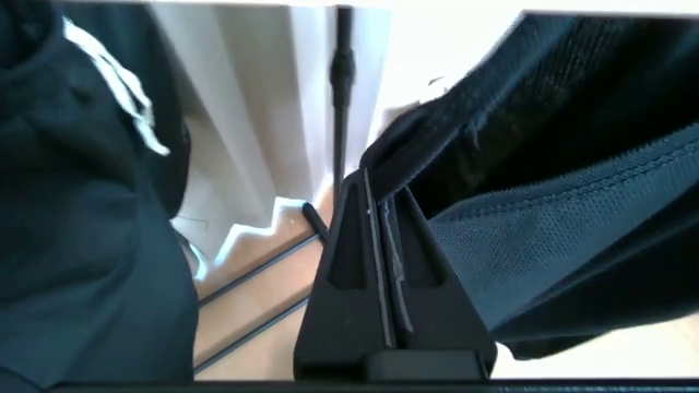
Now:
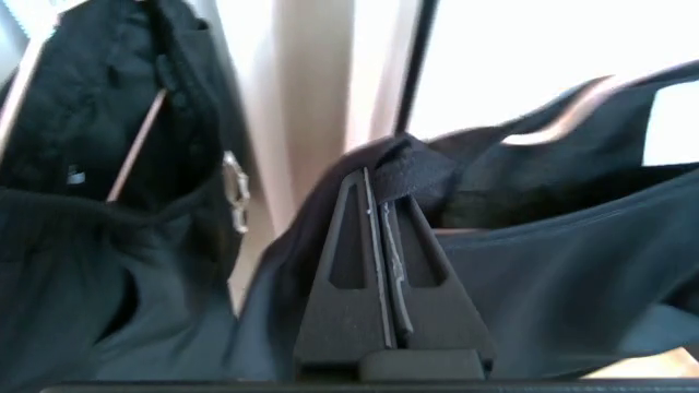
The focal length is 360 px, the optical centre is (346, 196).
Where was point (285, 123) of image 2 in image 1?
[218, 24]
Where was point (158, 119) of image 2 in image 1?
out of view
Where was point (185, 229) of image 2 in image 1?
[33, 143]
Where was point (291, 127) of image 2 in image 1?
[226, 28]
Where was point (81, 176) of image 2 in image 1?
out of view
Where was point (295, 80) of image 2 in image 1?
out of view
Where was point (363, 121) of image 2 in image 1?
[314, 16]
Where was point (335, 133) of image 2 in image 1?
[281, 32]
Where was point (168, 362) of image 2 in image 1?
[88, 309]
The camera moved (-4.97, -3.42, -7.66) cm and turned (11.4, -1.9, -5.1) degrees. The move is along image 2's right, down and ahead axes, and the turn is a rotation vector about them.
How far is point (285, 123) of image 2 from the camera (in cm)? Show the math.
Same point in image 1: (218, 24)
Lens distortion: small
With the camera's turn undone = (218, 24) rotated by (-11.4, 1.9, 5.1) degrees = (251, 97)
Parallax in x = 251 − 285 = -34 px
Pixels from centre = 251 − 346 = -95 px
Depth = (focal length × move right − pixels from centre × move ahead) ÷ parallax = (360 × (-4.97) − (-95) × (-7.66)) ÷ (-34) = (-1789.2 − 727.7) ÷ (-34) = -2516.9 ÷ (-34) = 74.0 cm
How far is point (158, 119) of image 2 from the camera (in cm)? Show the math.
Same point in image 1: out of view, so can't triangulate
Estimated depth ≈ 37.0 cm
